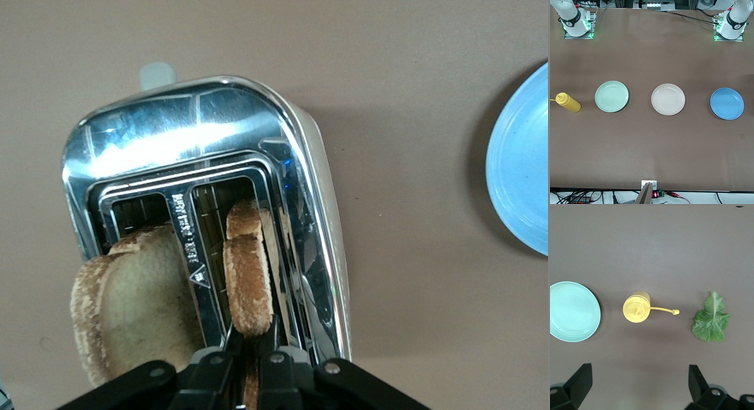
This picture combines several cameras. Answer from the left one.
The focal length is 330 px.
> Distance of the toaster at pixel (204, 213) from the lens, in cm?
19.3
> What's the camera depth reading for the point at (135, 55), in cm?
35.9
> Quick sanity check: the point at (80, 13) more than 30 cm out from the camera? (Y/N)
Y.
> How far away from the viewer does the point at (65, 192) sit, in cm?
20.1
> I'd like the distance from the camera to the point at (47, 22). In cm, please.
36.8
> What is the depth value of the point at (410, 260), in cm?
35.3
